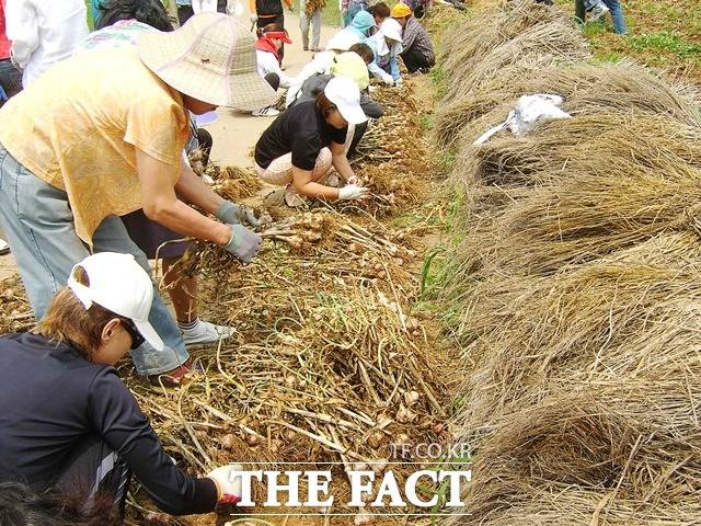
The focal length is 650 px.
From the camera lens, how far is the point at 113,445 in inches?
67.1

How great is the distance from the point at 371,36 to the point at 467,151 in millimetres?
4612

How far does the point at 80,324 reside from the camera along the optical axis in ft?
5.62

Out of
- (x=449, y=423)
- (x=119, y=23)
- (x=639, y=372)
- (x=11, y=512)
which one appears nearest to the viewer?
(x=11, y=512)

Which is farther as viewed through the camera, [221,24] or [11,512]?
[221,24]

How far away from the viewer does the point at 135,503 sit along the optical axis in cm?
217

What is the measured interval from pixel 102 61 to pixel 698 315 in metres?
2.16

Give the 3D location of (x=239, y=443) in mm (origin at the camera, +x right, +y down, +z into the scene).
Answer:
(-411, 665, 2385)

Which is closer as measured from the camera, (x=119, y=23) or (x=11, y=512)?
(x=11, y=512)

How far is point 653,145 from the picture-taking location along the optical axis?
10.7 ft

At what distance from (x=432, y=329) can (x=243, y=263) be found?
99 cm

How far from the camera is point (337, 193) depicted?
13.7 ft

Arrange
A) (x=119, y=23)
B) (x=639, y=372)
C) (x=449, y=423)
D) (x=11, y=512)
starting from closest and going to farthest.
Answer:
(x=11, y=512)
(x=639, y=372)
(x=449, y=423)
(x=119, y=23)

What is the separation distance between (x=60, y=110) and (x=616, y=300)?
2.04 meters

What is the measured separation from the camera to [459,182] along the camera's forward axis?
435 cm

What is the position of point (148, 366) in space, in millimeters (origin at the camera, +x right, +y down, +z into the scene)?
(-820, 420, 2619)

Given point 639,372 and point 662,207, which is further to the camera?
point 662,207

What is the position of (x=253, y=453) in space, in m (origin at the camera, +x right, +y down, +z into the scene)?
(-0.35, 0.70, 2.36)

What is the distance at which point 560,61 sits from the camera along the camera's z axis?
581cm

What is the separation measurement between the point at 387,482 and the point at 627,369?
0.89 meters

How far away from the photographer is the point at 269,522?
2217mm

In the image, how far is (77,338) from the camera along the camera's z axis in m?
1.71

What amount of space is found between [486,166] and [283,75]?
4.13 metres
